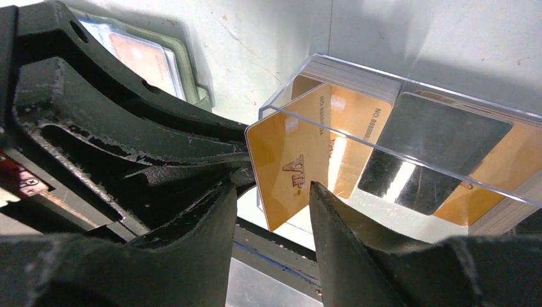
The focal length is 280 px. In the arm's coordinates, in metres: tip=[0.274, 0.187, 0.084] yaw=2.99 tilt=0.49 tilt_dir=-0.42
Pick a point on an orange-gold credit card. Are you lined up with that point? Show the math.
Orange-gold credit card: at (288, 142)
Spot straight below the gripper: (272, 186)
Gap right in the picture ≈ 0.003 m
Gap up in the picture ≈ 0.026 m
Picture right, in the arm's axes = (cos(yaw), sin(yaw)) = (cos(2.99), sin(2.99)) = (-0.989, 0.151)
Picture up, in the arm's axes = (-sin(yaw), cos(yaw)) = (-0.151, -0.989)
Move = gap right × picture right + gap up × picture up = 0.003 × (-0.989, 0.151) + 0.026 × (-0.151, -0.989) = (-0.007, -0.025) m
New position = tip + move = (0.274, 0.187) + (-0.007, -0.025) = (0.267, 0.162) m
Length of the move = √((-0.007)² + (-0.025)²) = 0.026 m
Lined up (within 0.02 m)? 0.026 ≥ 0.02, so no
